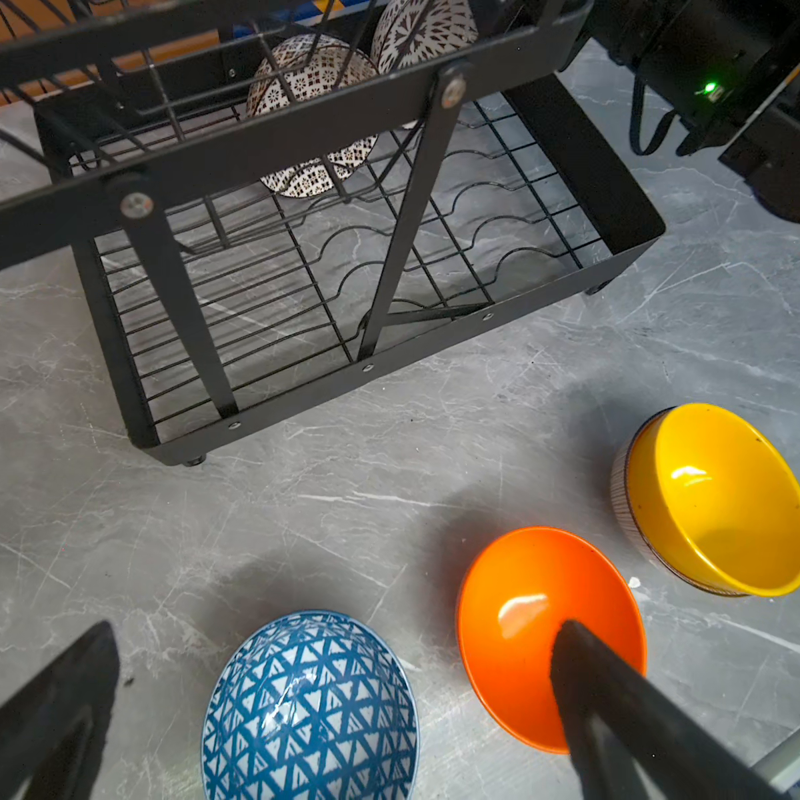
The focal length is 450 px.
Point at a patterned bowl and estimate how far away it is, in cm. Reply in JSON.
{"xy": [311, 709], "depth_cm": 28.4}
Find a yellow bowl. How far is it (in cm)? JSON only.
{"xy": [707, 493], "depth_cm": 31.7}
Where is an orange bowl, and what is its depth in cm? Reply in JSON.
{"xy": [538, 581], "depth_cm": 29.8}
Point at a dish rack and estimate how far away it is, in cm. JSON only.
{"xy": [263, 298], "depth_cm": 37.6}
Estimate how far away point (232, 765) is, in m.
0.251
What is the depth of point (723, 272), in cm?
41.9
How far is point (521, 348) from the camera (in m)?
0.381
